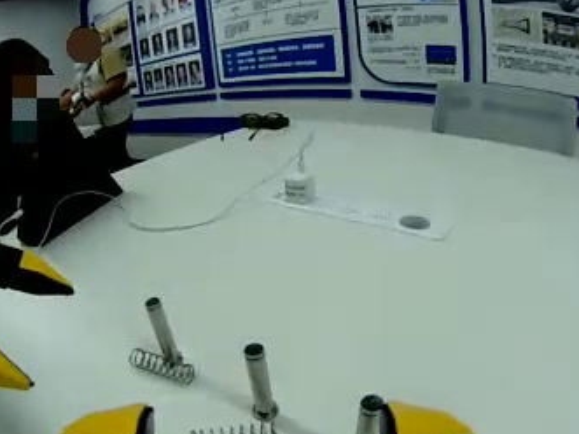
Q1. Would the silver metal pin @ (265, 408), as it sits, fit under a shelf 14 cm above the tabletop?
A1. yes

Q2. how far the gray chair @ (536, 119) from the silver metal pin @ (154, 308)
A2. about 99.3 cm

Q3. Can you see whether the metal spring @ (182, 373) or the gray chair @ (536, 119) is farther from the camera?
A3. the gray chair

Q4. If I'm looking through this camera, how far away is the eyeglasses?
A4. about 108.5 cm

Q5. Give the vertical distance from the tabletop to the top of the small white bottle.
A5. about 4.2 cm

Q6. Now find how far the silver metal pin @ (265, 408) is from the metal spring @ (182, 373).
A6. about 7.5 cm

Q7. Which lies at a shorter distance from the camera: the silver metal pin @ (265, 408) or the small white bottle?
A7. the silver metal pin

